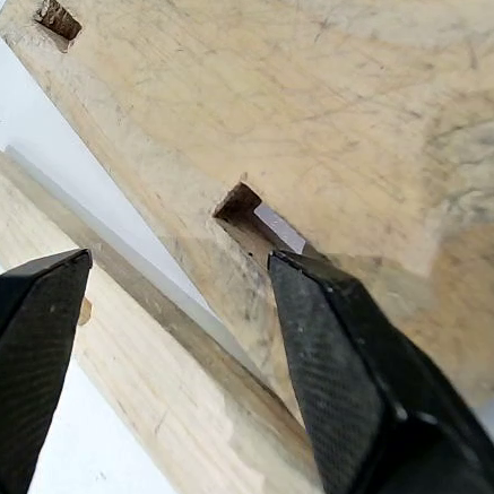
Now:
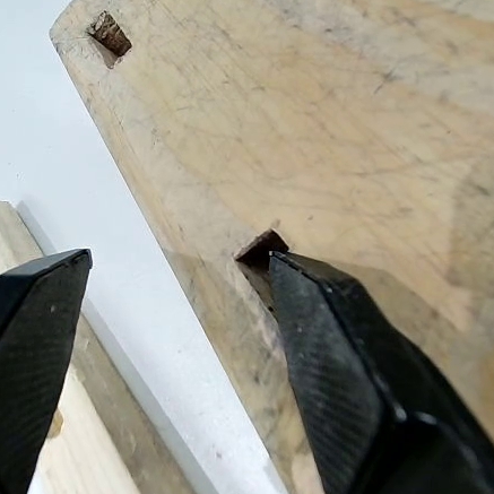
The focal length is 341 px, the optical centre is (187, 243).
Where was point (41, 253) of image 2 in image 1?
[39, 186]
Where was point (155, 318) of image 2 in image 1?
hidden
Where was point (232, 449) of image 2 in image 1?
hidden
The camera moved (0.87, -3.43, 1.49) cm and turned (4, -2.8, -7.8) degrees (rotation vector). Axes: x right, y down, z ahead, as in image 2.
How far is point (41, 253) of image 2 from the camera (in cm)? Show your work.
In image 1: (39, 186)
Lens distortion: small
Without the rotation = (39, 186) rotated by (-4, 2.8, 7.8) degrees = (67, 193)
Shift in y = 193 - 253 = -60 px
Pixels from centre = 193 - 243 = -50 px
Depth = (focal length · move down - pixels from centre · move ahead) / shift = (341 · (-3.43) - (-50) · 1.49) / (-60) = (-1169.63 - (-74.5)) / (-60) = -1095.13 / (-60) = 18.3 cm
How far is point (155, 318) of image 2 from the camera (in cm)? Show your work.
In image 1: hidden, so can't triangulate
Estimated depth ≈ 14.3 cm
